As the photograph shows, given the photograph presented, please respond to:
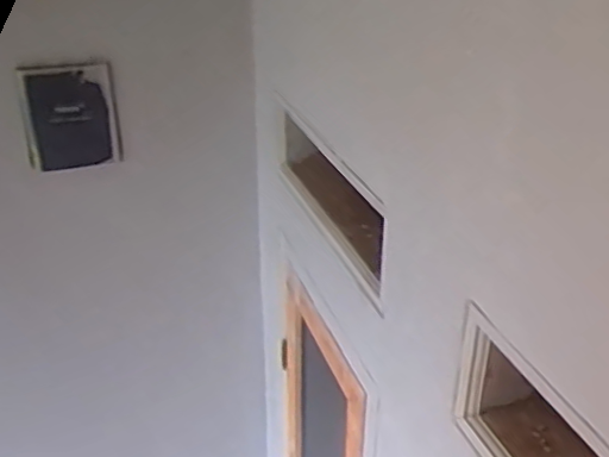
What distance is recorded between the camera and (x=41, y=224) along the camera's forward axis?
141.1 centimetres

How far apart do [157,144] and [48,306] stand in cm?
53.7

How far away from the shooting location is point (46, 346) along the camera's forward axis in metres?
1.67

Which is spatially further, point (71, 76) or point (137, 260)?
point (137, 260)

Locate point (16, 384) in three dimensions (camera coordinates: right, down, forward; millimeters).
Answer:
(-705, 383, 1706)

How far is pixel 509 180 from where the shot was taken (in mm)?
670

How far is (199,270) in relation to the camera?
5.175ft

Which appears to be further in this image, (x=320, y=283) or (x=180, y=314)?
(x=180, y=314)

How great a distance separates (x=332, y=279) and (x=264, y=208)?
0.22m

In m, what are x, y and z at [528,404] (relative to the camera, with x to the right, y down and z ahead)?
(0.230, 0.180, 0.710)

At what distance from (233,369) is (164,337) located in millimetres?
205

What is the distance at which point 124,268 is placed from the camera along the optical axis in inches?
60.87

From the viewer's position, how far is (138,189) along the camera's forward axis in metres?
1.38

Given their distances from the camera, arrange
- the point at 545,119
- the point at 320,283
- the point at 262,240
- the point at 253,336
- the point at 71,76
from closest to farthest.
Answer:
1. the point at 545,119
2. the point at 71,76
3. the point at 320,283
4. the point at 262,240
5. the point at 253,336

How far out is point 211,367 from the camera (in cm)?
178.1

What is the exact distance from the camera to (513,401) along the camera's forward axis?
71.4cm

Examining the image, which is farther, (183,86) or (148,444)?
(148,444)

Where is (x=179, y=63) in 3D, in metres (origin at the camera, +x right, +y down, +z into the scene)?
(-0.206, -0.270, 1.140)

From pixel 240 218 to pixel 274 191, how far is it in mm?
137

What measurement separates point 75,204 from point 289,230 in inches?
16.80

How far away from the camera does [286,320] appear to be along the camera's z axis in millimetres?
1446

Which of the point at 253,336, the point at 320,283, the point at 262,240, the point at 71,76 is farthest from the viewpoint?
the point at 253,336

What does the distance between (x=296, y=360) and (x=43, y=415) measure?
2.409 feet
